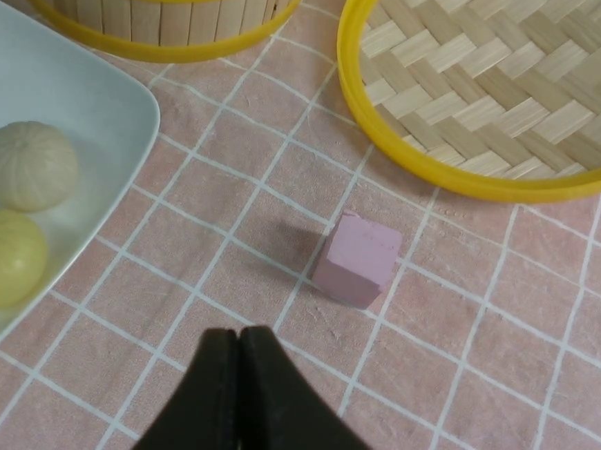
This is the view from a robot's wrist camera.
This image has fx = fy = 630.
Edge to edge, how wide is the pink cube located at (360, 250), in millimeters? 37
